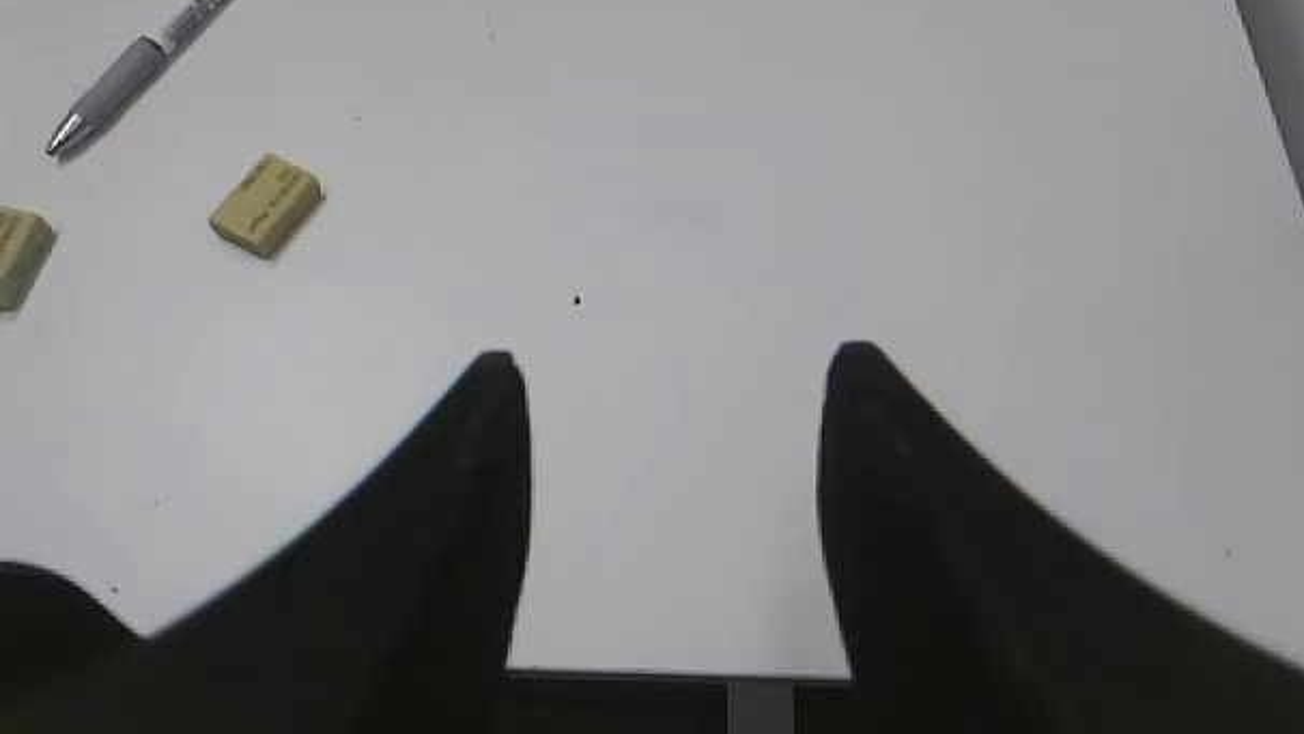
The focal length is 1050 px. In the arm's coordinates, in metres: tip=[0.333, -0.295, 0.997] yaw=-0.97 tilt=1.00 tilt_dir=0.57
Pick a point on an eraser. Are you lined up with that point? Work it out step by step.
Eraser: at (265, 207)
Going straight down, the gripper lands at: (645, 709)
Error right in the picture ≈ -0.126 m
Error up in the picture ≈ 0.151 m
Picture right, in the arm's axes = (cos(yaw), sin(yaw)) = (cos(-0.97), sin(-0.97)) = (0.565, -0.825)
Picture up, in the arm's axes = (-sin(yaw), cos(yaw)) = (0.825, 0.565)
Move = error right × picture right + error up × picture up = -0.126 × (0.565, -0.825) + 0.151 × (0.825, 0.565) = (0.053, 0.189) m
New position = tip + move = (0.333, -0.295) + (0.053, 0.189) = (0.386, -0.106) m
Distance to move = √(0.053² + 0.189²) = 0.196 m
Lined up (within 0.02 m)? 0.196 ≥ 0.02, so no
